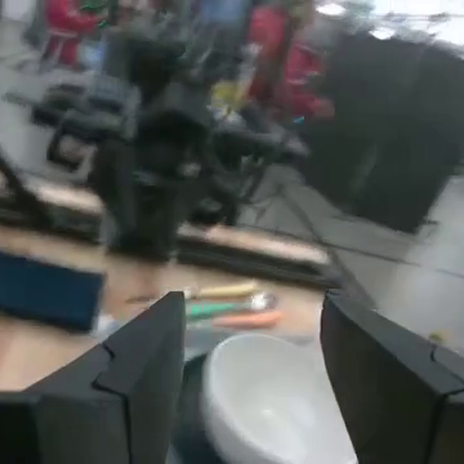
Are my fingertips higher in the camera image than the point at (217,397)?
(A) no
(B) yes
(B)

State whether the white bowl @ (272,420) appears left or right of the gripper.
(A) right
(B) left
(A)

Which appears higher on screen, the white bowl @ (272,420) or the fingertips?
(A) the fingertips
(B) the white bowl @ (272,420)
(A)

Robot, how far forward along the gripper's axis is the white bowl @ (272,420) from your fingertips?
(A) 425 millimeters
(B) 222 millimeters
(B)

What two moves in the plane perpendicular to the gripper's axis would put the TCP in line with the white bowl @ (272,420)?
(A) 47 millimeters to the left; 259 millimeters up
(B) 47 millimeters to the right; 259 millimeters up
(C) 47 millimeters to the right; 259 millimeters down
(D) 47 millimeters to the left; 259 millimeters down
(C)

